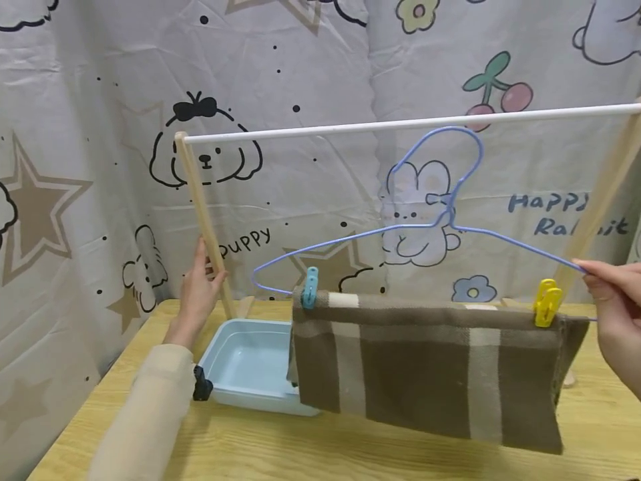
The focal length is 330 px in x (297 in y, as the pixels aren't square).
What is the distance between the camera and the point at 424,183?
667 mm

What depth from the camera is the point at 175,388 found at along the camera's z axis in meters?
0.395

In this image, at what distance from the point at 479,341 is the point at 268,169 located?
1.569 ft

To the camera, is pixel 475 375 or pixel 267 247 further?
pixel 267 247

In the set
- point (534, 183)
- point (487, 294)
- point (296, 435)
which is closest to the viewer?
point (296, 435)

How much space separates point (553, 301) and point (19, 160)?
0.706m

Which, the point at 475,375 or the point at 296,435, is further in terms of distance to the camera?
the point at 296,435

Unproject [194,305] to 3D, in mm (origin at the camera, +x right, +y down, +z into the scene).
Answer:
(-202, 115, 508)

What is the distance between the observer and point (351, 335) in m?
0.386

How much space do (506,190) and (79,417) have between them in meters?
0.892

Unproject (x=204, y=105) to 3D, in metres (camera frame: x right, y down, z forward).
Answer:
(-0.217, -0.280, 0.596)

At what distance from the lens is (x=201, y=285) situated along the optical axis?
53.3cm

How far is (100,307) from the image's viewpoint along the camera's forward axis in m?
0.602

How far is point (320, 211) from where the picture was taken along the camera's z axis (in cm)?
68.0

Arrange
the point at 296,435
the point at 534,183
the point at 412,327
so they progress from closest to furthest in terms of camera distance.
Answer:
the point at 412,327 → the point at 296,435 → the point at 534,183

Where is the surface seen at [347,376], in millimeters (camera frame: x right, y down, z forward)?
(32, 184, 407)

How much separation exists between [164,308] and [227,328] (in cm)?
26.6

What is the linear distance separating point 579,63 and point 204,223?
66.4 centimetres

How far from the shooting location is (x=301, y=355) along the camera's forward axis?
40.4cm

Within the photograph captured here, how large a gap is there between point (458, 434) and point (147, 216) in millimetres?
723

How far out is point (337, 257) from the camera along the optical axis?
28.92 inches

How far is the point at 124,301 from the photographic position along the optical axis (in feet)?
2.179

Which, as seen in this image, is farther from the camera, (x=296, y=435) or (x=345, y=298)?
(x=296, y=435)
